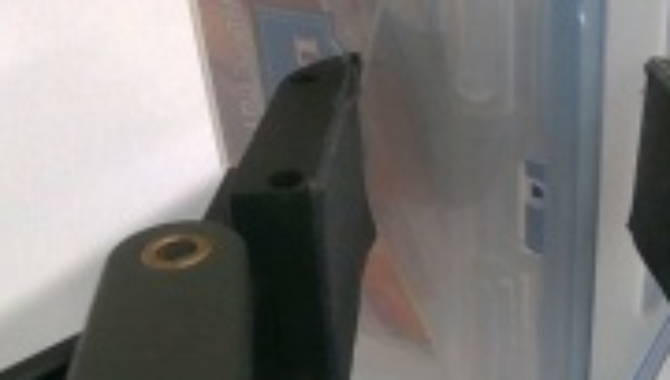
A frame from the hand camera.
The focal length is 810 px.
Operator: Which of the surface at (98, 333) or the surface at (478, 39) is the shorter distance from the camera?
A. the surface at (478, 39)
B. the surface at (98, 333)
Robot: B
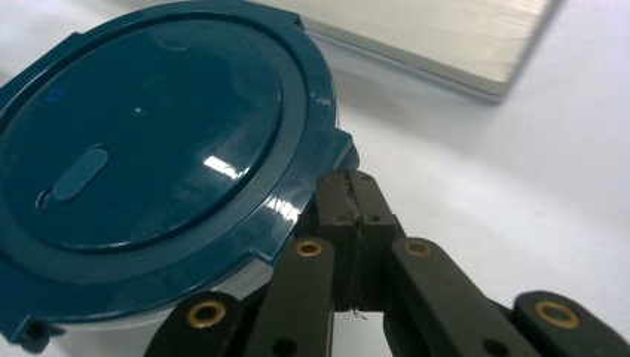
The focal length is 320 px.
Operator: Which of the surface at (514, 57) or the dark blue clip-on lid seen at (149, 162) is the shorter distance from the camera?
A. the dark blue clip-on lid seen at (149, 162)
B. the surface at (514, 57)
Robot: A
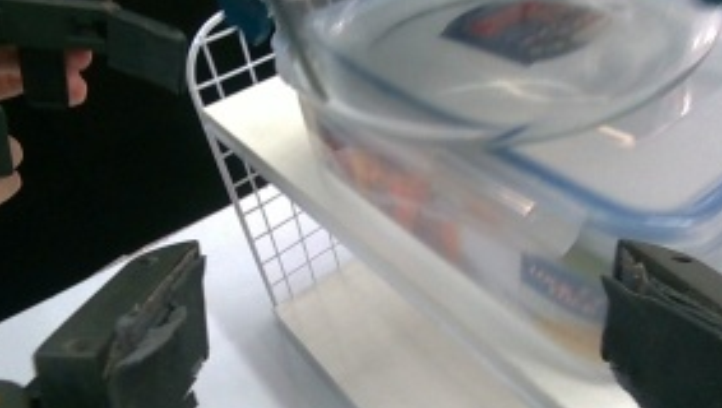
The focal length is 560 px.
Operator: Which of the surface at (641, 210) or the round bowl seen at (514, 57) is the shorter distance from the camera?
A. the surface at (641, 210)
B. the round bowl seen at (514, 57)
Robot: A
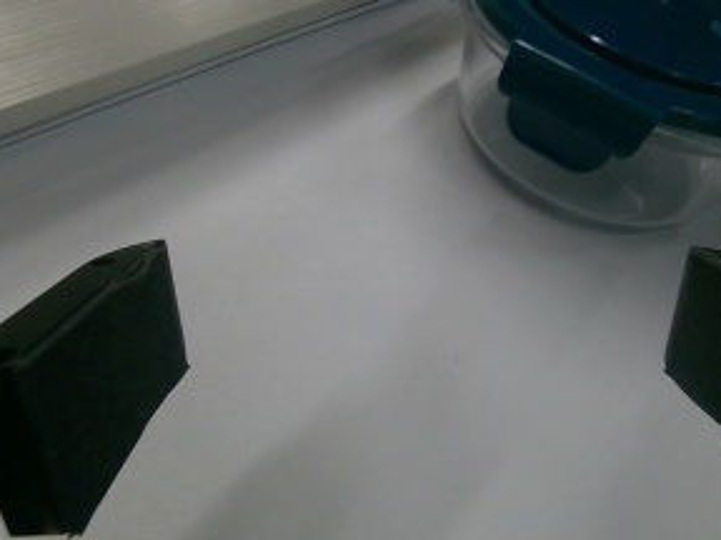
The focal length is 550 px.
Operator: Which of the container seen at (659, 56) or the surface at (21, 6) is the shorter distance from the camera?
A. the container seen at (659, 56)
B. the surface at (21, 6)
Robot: A
